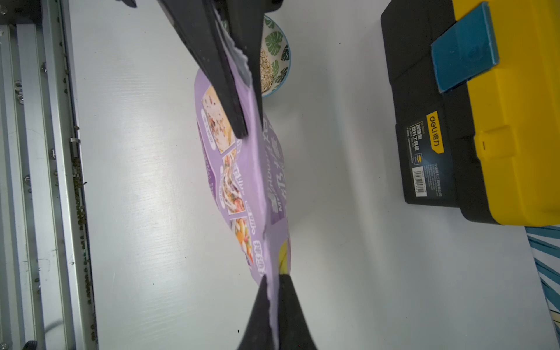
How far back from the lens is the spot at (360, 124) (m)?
The spot at (360, 124) appears at a camera distance of 0.339 meters.
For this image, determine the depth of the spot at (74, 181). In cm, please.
Looking through the camera, the spot at (74, 181) is about 27.0 centimeters away.
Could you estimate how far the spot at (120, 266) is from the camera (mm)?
The spot at (120, 266) has a depth from the camera of 259 millimeters.
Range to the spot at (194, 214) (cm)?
Looking through the camera, the spot at (194, 214) is about 28.0 centimeters away.
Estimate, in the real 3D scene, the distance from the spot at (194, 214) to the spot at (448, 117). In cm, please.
The distance from the spot at (194, 214) to the spot at (448, 117) is 35.3 centimeters.
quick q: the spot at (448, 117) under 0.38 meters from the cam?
Yes.
